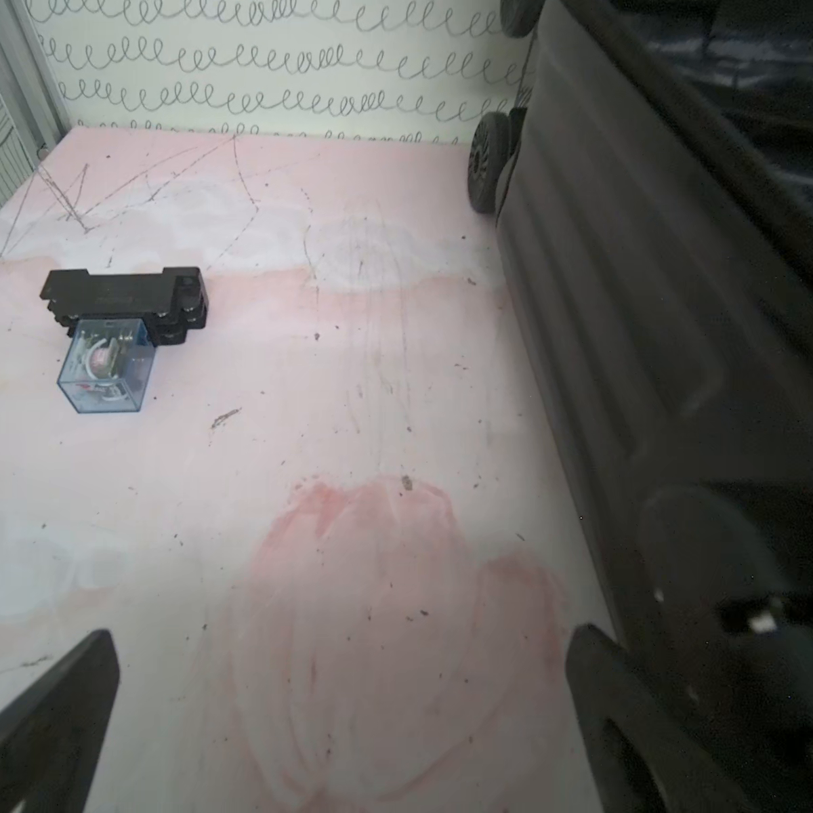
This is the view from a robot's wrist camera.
(1) How far does the hand need to go straight ahead to be even with the caster wheel at (x=490, y=148) in mm? Roughly is fine.
Solution: Roughly 241 mm ahead of the tips.
(2) The caster wheel at (x=490, y=148): lateral and vertical shift needed to align the TCP in mm? Roughly is fine.
Solution: I'd say 85 mm right and 90 mm up.
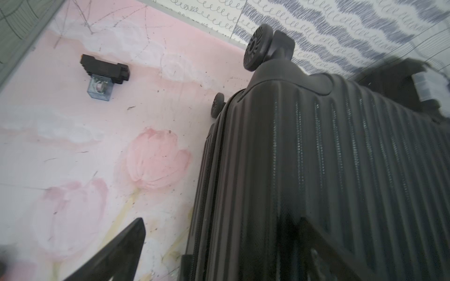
(3) How far does the hand need to go straight ahead to be even with the caster wheel at (x=258, y=46) in mm? Roughly is fine.
Solution: Roughly 123 mm ahead of the tips.
(4) The caster wheel at (x=258, y=46): lateral and vertical shift needed to align the TCP in mm? Roughly is fine.
Solution: I'd say 37 mm right and 93 mm up.
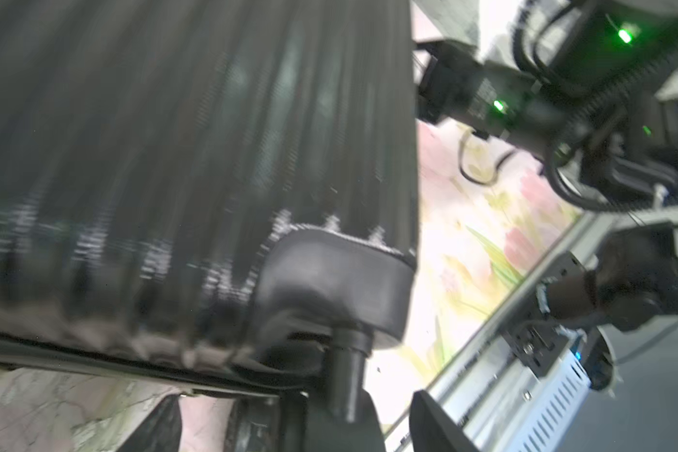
(5) How far does the hand need to go straight ahead to be even with the caster wheel at (x=239, y=426) in mm? Roughly is fine.
Solution: Roughly 100 mm ahead of the tips.
(6) The caster wheel at (x=239, y=426): lateral and vertical shift needed to align the TCP in mm? Roughly is fine.
Solution: I'd say 46 mm left and 158 mm down.
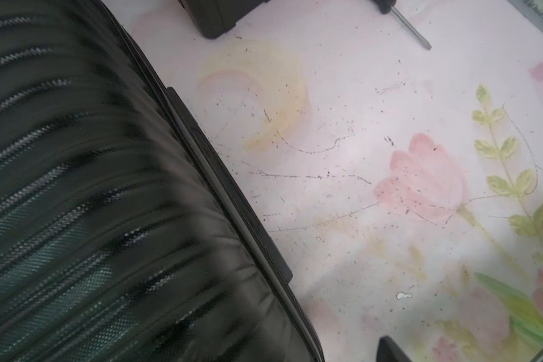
(7) How far does the hand need to go straight ahead to be even with the black toolbox at (x=218, y=0) in mm? Roughly is fine.
Solution: Roughly 316 mm ahead of the tips.
(8) The black toolbox at (x=218, y=0): lateral and vertical shift needed to align the TCP in mm? Roughly is fine.
Solution: I'd say 86 mm left and 151 mm up.
